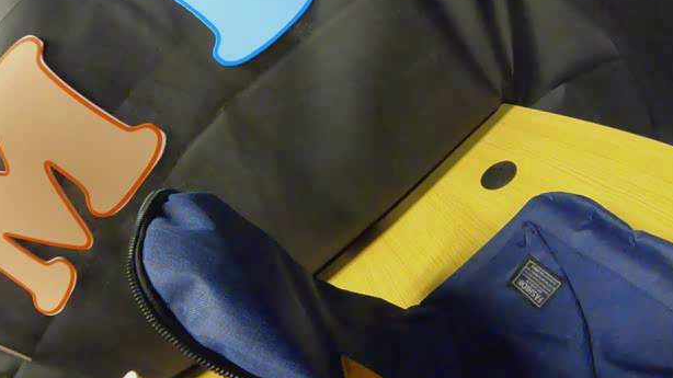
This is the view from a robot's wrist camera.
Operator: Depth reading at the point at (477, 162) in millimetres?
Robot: 507 millimetres
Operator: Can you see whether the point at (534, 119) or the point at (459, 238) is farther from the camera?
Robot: the point at (534, 119)
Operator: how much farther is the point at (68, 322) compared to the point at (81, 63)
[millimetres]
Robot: 65 millimetres
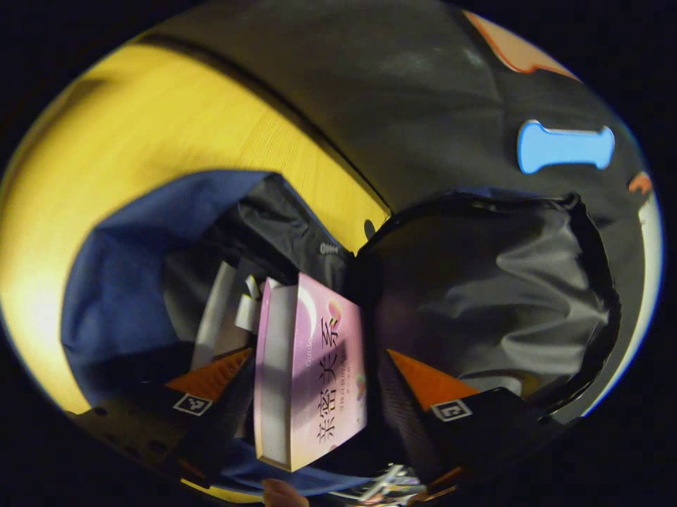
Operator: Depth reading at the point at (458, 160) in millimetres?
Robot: 324 millimetres
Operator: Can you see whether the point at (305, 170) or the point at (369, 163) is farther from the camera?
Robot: the point at (369, 163)
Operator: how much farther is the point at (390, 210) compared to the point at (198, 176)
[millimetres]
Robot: 459 millimetres
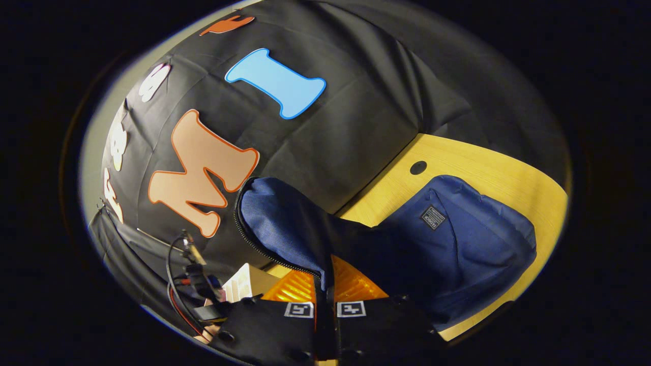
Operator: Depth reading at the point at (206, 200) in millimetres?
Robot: 384 millimetres
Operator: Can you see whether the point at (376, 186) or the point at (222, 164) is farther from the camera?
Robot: the point at (376, 186)
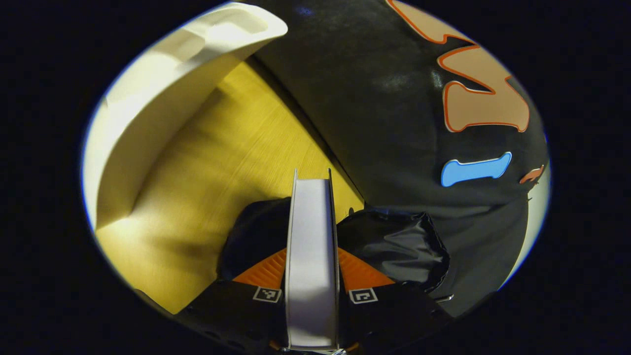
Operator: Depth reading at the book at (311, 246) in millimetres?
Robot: 110 millimetres
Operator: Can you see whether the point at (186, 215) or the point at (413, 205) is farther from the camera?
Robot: the point at (413, 205)
